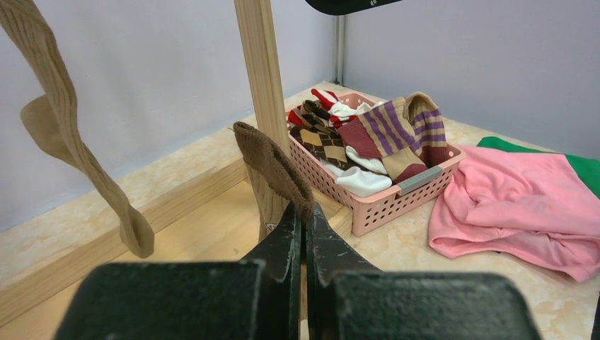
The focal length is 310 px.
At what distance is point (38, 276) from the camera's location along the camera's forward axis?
0.366m

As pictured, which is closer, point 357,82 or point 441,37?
point 441,37

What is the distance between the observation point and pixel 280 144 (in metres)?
0.421

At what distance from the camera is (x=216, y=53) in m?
0.659

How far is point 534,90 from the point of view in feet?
2.090

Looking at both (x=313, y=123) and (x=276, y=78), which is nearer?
(x=276, y=78)

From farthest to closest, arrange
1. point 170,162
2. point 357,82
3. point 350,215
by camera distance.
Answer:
point 357,82, point 170,162, point 350,215

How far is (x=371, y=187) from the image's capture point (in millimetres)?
393

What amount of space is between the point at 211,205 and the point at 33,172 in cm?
30.5

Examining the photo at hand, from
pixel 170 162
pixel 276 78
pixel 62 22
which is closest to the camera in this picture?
pixel 276 78

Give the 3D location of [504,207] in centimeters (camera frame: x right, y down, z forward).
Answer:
(27.7, 5.3, 42.2)

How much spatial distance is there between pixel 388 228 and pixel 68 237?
492mm

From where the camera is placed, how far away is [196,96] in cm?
66.6

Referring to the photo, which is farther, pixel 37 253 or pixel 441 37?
pixel 441 37

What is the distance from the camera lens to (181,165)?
61.2 centimetres

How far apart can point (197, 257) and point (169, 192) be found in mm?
116

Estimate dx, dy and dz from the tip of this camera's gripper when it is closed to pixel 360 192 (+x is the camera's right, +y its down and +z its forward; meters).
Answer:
(0.071, 0.009, 0.244)

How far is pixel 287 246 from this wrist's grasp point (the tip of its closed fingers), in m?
0.058

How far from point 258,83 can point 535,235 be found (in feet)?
1.370

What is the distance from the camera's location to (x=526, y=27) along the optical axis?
0.600 meters

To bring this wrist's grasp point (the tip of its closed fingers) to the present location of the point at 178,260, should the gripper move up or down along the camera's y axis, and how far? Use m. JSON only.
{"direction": "down", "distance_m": 0.106}

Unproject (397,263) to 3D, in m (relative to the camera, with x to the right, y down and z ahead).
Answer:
(0.125, 0.126, 0.413)

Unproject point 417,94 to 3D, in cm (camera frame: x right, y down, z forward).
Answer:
(18.3, -12.3, 49.7)

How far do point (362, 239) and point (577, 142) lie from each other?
0.538 metres

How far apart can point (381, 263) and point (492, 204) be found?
0.595ft

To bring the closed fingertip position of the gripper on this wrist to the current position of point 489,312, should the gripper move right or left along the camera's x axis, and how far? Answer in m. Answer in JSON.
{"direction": "right", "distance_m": 0.019}

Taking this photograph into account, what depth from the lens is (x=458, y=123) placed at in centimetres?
70.3
